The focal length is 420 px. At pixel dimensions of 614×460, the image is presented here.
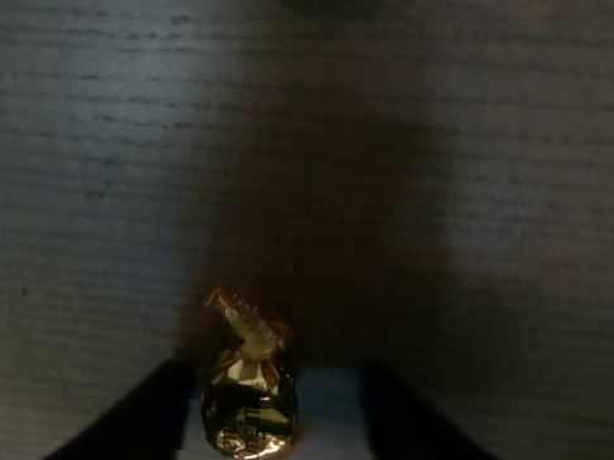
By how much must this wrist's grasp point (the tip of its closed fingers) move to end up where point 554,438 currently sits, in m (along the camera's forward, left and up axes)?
(0.003, -0.065, -0.018)

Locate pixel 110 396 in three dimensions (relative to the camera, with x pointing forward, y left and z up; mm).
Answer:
(98, 48, -40)

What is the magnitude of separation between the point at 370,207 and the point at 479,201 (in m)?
0.021

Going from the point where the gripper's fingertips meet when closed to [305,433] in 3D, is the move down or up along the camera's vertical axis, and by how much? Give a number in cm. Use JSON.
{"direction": "down", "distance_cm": 1.8}

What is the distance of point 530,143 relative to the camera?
0.262 feet

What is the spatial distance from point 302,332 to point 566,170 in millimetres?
61

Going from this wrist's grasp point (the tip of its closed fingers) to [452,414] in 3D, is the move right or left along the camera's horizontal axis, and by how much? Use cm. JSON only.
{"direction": "right", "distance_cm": 4.0}

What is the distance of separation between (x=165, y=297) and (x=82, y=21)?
0.182 feet

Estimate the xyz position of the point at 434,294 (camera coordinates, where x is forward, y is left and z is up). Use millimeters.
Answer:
(90, -27, -14)

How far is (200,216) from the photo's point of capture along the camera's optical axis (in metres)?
0.084

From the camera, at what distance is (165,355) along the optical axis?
94mm

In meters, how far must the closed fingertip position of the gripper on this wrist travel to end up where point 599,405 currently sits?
0.073

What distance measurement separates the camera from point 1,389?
0.097 meters

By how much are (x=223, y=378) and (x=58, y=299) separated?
41 mm

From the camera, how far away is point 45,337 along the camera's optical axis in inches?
3.63

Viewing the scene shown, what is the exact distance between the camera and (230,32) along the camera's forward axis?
0.073 meters

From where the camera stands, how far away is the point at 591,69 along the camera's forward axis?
76mm

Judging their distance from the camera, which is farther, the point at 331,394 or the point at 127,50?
the point at 331,394

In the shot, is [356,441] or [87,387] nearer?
[356,441]

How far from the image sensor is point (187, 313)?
0.091m

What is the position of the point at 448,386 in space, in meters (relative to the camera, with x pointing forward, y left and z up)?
(0.097, -0.032, -0.036)

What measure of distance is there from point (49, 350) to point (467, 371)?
0.316 ft

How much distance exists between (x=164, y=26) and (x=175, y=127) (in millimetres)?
17

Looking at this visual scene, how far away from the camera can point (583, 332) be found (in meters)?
0.093

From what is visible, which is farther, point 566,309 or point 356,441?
point 566,309
